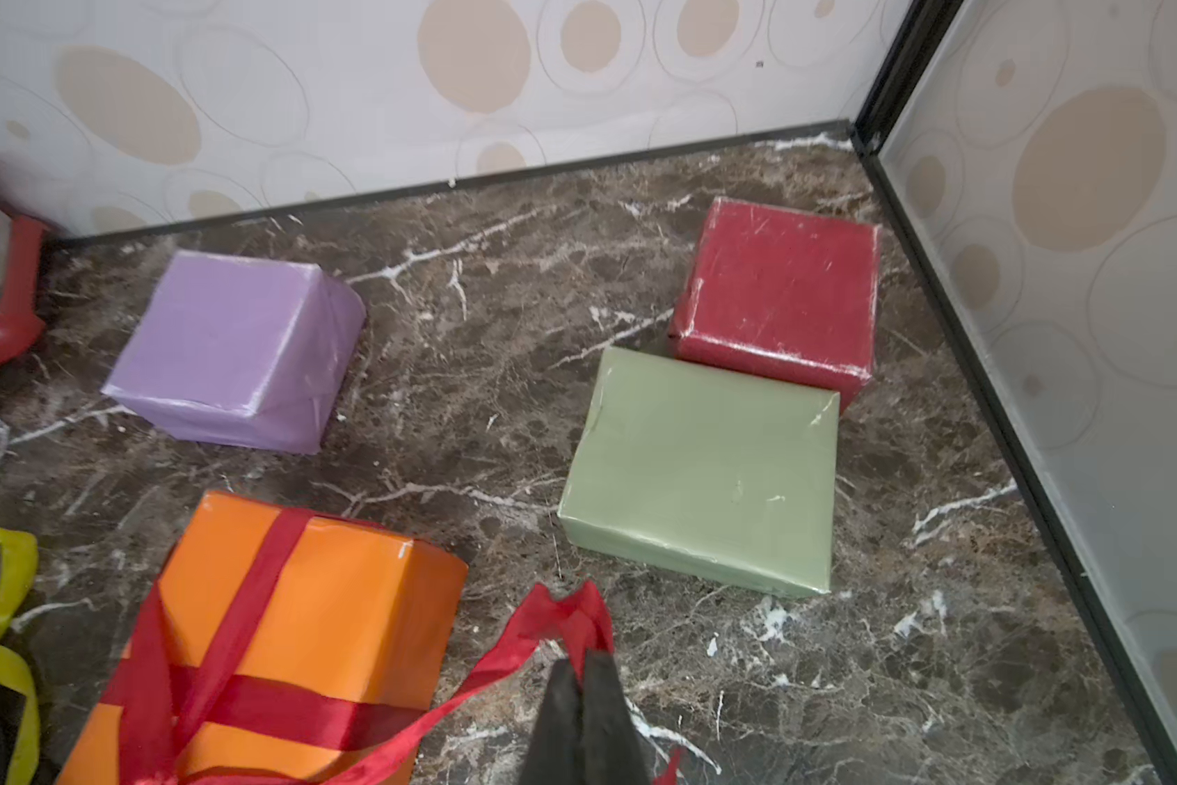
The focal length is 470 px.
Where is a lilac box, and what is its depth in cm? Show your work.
Position in the image: (239, 349)
Edges: (203, 440), (266, 260)
Span in the image = √((266 - 203)² + (440 - 260)²) = 191 px
True span ≈ 14.7 cm
Distance = focal length × true span / span in the image = 470 × 14.7 / 191 = 36.2 cm
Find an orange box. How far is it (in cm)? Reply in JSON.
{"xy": [359, 616], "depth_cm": 24.6}
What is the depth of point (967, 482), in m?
0.358
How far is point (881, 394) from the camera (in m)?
0.390
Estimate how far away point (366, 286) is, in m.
0.470
